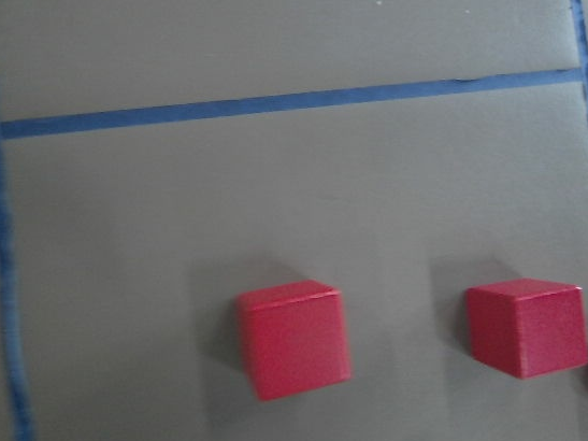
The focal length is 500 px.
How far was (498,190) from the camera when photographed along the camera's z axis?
35.6 centimetres

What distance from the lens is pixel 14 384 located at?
0.894 ft

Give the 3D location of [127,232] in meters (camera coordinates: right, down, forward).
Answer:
(-0.097, 0.007, 0.290)

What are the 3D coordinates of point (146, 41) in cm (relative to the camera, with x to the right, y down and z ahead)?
(-8.8, -10.7, 29.6)

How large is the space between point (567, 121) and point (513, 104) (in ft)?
0.154

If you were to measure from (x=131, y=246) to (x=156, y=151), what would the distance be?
0.058m

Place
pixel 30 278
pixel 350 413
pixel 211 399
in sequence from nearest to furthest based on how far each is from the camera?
pixel 30 278 → pixel 211 399 → pixel 350 413

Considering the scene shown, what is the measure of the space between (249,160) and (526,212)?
20.2cm

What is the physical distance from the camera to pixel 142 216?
293 mm

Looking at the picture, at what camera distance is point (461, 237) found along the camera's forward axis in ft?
1.139

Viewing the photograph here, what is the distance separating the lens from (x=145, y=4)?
296 millimetres

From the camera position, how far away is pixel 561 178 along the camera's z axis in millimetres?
369

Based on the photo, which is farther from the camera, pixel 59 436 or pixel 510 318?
pixel 510 318

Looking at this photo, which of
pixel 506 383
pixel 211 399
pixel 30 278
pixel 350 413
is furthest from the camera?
pixel 506 383

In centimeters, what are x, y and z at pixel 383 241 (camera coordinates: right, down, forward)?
(5.9, 1.4, 33.2)

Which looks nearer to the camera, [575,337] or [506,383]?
[575,337]

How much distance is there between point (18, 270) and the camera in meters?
0.275

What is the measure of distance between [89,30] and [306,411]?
26.5 cm

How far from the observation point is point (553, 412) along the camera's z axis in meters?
0.363

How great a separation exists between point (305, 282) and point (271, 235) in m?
0.036

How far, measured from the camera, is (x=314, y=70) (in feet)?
1.058

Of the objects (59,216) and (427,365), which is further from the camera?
(427,365)

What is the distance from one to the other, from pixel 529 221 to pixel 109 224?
0.935ft
